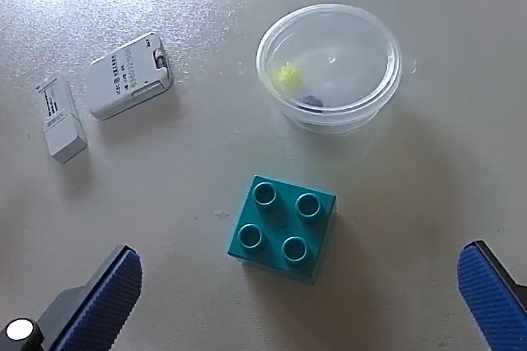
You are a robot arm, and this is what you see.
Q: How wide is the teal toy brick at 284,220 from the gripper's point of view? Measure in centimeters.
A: To fit around the teal toy brick at 284,220, the fingers should spread 3.2 cm.
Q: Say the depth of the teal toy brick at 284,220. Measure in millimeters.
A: In this image, the depth of the teal toy brick at 284,220 is roughly 132 mm.
